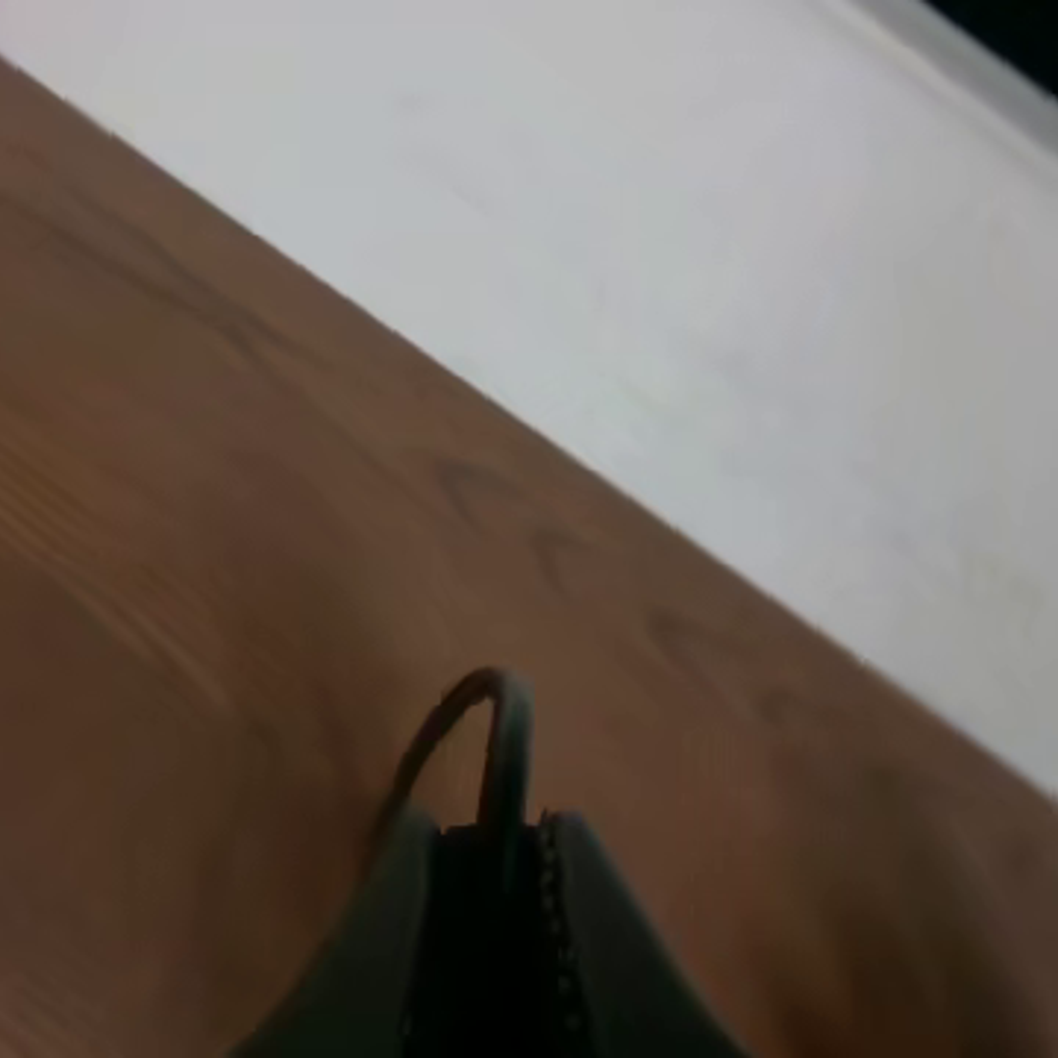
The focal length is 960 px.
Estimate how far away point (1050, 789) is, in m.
0.790
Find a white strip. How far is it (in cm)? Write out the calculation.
Location: (871, 386)
Edge pixels: (667, 519), (994, 56)
Size in pixels = sqrt((994 - 667)^2 + (519 - 56)^2) = 567 px
Real size ≈ 37.5 cm
Distance = focal length * real size / size in pixels = 960 * 37.5 / 567 = 63.5 cm
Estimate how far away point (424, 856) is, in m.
0.082
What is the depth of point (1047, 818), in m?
0.774
